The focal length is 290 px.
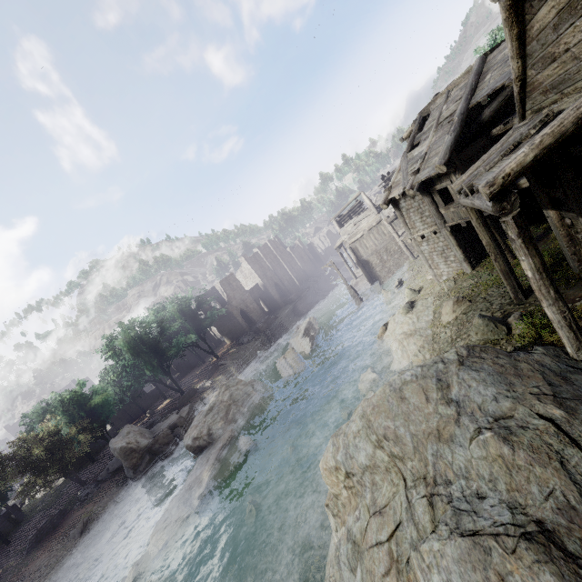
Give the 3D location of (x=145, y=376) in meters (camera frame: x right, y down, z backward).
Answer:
(-17.44, 10.16, -34.78)

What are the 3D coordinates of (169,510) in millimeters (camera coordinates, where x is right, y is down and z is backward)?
(-6981, 12629, -16734)

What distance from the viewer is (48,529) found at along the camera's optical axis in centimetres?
2248

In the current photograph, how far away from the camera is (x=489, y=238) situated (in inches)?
417

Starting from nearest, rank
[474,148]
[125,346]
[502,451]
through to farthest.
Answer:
1. [502,451]
2. [474,148]
3. [125,346]

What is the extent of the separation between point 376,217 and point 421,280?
1223 cm

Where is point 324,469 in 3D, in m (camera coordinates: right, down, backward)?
(0.97, 5.20, -8.46)

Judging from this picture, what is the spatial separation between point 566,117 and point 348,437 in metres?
8.81

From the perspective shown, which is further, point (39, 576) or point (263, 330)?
point (263, 330)

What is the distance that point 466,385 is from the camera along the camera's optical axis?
693 centimetres

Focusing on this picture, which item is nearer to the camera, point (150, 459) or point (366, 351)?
point (366, 351)

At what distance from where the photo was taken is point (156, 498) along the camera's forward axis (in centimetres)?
2073

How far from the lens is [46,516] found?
87.4 ft

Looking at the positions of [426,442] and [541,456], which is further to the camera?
[426,442]

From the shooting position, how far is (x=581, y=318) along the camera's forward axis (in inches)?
335

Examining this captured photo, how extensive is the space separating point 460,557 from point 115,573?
20493 millimetres

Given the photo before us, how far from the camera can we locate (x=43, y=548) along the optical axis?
20766 mm

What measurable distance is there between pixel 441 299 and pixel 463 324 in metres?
4.15

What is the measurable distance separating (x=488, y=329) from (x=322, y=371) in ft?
48.9

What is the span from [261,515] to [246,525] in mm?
858

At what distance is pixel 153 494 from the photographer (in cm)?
2136

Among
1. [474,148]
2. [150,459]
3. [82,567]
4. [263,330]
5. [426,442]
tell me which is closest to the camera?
[426,442]

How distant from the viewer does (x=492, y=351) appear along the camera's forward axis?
25.8ft
